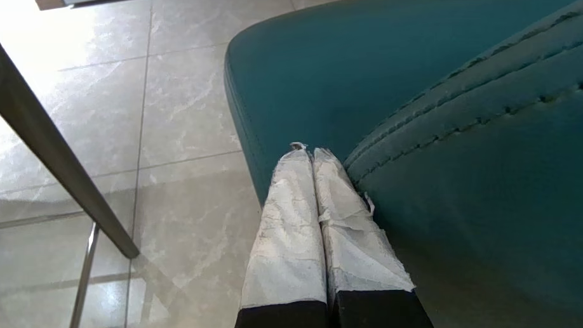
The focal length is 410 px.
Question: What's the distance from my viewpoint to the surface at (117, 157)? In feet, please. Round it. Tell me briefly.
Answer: Somewhere near 4 ft.

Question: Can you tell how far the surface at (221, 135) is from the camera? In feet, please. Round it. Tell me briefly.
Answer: Depth: 4 ft.

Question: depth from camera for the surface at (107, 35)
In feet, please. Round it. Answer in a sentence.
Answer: The camera is 6 ft from the surface at (107, 35).

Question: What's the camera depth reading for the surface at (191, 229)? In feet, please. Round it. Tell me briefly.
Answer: Depth: 3 ft.

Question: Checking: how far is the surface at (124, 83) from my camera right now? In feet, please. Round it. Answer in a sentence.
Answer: The depth is 5 ft.

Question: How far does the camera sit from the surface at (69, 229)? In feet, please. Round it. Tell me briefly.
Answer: 3 ft from the camera.

